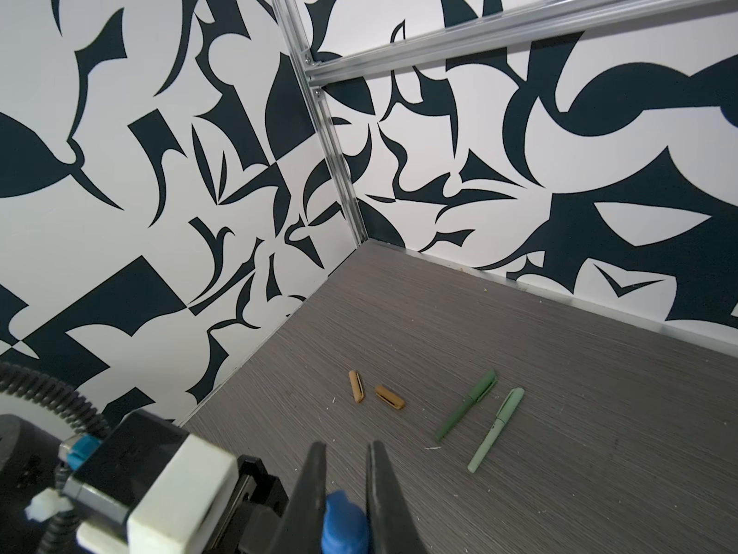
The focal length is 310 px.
The surface at (x=638, y=433) lies at roughly 0.419 metres from the camera.
Looking through the camera, the surface at (x=387, y=189) is about 0.760 metres away.
Seen from the camera, the surface at (x=653, y=486) lies at a depth of 0.380 metres.
The Euclidean distance from the surface at (x=638, y=433) to the surface at (x=25, y=195) measures 0.891 metres.
In this photo, of the surface at (x=25, y=195) and the surface at (x=304, y=131), the more distant one is the surface at (x=304, y=131).
Looking through the camera, the surface at (x=48, y=134) is about 0.417 metres away.
